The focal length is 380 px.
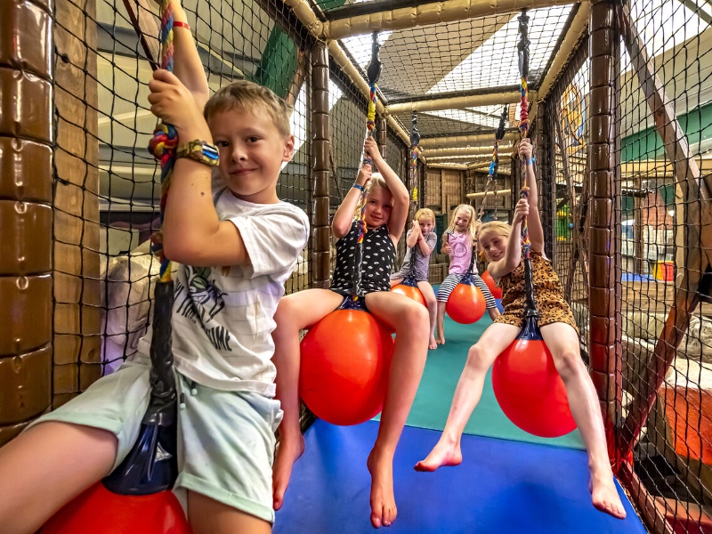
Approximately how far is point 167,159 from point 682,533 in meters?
2.01

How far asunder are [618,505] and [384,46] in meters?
2.60

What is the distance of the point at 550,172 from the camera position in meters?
2.88

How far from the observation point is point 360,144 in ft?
12.6

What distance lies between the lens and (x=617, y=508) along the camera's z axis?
106 cm

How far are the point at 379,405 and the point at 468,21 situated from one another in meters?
2.23

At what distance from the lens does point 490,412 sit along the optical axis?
196 centimetres

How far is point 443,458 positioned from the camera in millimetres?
1247

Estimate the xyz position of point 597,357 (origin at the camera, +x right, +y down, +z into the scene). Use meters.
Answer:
(1.02, 0.38, 1.61)

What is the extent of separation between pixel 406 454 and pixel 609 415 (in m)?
0.87

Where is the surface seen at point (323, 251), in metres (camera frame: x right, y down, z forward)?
(-0.15, -0.07, 1.78)

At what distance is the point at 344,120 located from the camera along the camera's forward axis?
345cm

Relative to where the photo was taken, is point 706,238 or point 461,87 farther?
point 461,87

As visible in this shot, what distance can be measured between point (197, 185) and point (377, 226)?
106 cm

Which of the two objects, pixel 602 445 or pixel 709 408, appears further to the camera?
pixel 709 408

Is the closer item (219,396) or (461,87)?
(219,396)

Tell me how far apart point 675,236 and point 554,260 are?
159 cm

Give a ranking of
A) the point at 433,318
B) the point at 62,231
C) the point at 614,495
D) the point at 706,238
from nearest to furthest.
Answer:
the point at 62,231 < the point at 614,495 < the point at 706,238 < the point at 433,318

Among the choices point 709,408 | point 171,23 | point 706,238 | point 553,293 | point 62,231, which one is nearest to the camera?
point 171,23

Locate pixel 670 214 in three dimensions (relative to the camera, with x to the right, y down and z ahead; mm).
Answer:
(5357, -902, 6492)

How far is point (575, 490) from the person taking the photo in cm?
134

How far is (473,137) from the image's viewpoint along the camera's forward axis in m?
4.21

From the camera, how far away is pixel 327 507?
1.24 meters
